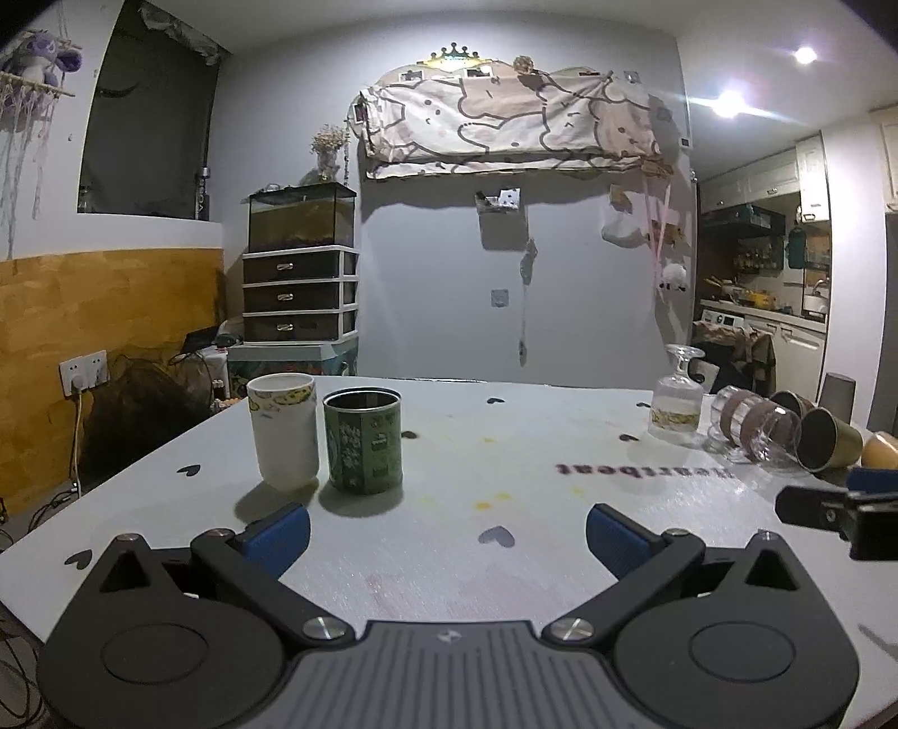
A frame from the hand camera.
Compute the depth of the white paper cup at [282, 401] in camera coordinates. About 33 centimeters from the camera.
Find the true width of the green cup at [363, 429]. The green cup at [363, 429]: about 7 centimeters.
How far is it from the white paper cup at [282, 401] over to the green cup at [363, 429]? 7 centimeters
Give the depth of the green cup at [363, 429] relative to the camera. Roughly 35 centimeters.
